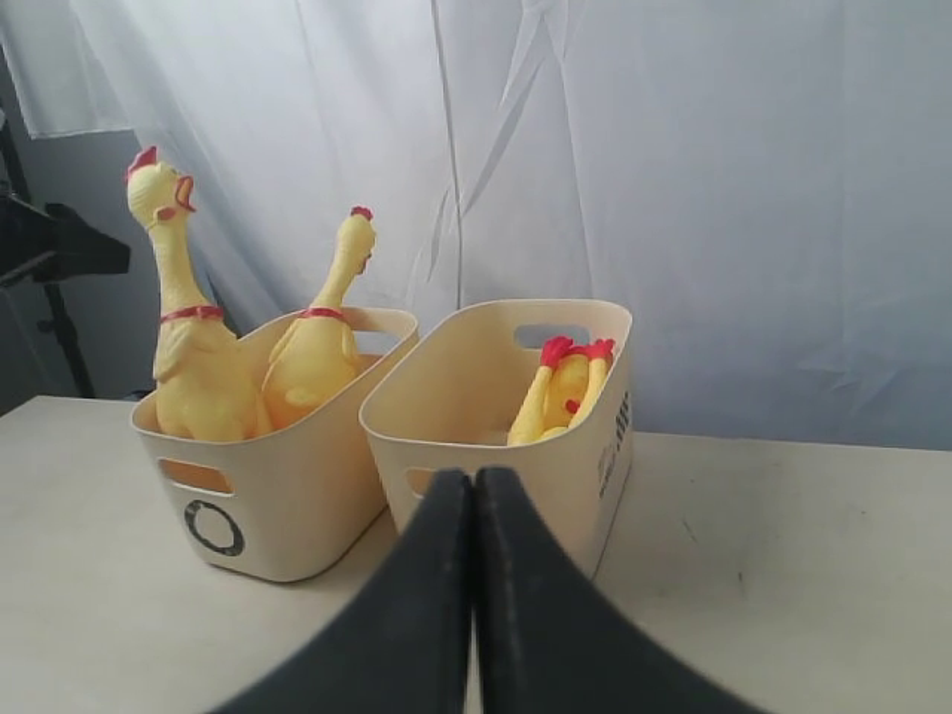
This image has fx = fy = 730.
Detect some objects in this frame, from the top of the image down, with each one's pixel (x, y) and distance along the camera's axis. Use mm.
yellow rubber chicken: [317, 356]; 648 mm
yellow rubber chicken: [567, 384]; 627 mm
yellow rubber chicken: [206, 390]; 584 mm
beige plastic bin: [452, 400]; 674 mm
beige plastic bin: [286, 505]; 541 mm

